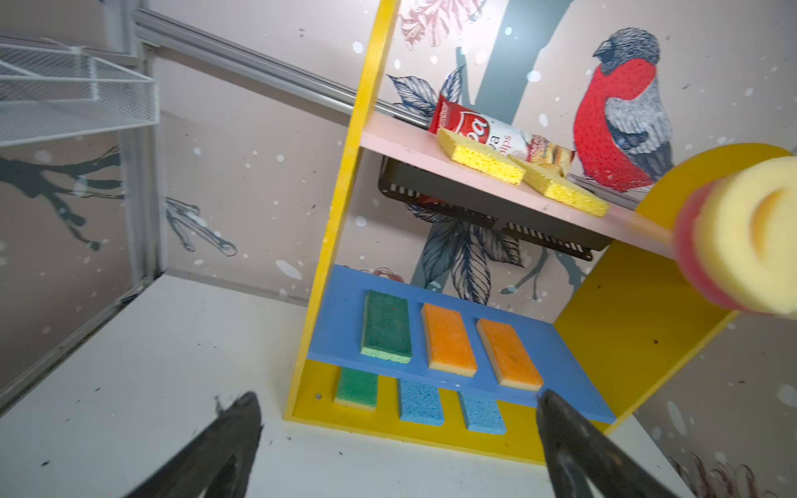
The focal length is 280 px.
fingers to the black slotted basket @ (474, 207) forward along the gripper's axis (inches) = 13.2
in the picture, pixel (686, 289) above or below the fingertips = above
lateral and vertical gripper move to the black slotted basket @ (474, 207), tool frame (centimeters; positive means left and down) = [-12.2, 5.6]
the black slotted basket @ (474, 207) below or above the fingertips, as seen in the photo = above
